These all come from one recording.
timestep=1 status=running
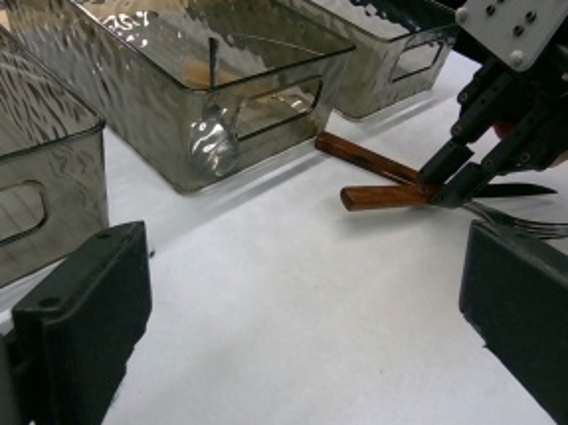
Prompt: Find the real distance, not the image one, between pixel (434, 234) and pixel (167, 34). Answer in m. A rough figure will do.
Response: 0.33

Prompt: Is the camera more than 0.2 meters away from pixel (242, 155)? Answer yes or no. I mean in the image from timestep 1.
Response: yes

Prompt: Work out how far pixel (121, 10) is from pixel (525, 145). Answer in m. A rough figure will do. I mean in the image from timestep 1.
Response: 0.40

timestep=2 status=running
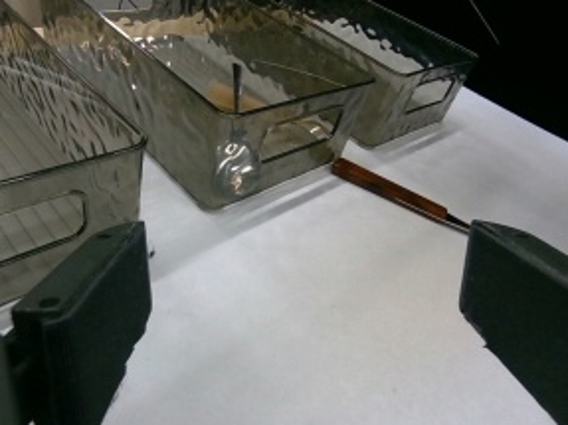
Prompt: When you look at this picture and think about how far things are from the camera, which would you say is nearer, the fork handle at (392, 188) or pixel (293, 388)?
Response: pixel (293, 388)

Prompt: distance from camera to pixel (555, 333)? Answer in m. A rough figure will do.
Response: 0.08

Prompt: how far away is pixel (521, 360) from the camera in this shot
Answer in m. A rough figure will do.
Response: 0.08

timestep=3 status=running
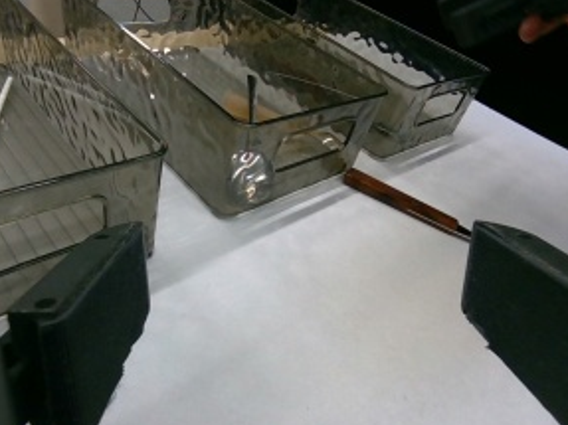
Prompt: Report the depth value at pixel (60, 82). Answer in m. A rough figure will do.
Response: 0.29

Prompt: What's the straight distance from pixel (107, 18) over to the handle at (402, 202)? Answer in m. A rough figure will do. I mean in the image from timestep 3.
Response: 0.27

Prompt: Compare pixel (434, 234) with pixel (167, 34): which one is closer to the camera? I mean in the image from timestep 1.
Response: pixel (434, 234)

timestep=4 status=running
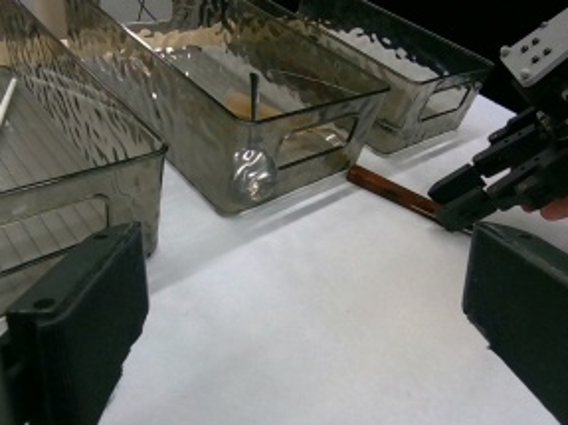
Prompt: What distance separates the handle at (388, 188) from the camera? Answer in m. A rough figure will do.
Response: 0.36

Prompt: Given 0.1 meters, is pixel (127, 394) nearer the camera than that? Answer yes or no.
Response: no

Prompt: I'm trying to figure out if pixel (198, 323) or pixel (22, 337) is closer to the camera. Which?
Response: pixel (22, 337)

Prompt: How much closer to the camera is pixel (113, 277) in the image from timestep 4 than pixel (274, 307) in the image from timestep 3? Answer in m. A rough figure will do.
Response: 0.17

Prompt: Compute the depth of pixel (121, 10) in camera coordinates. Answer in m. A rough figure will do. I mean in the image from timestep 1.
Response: 0.44

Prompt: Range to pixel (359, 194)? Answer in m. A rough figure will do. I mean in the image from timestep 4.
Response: 0.36

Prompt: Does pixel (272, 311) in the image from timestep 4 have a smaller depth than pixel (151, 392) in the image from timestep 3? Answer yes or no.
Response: no

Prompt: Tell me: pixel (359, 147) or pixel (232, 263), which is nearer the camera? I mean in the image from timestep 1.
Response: pixel (232, 263)

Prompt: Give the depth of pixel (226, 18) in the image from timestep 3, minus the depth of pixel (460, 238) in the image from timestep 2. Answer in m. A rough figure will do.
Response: 0.11

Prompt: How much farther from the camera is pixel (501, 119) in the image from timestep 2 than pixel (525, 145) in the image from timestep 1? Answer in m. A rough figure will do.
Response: 0.29

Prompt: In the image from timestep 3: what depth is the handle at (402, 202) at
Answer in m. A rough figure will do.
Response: 0.35

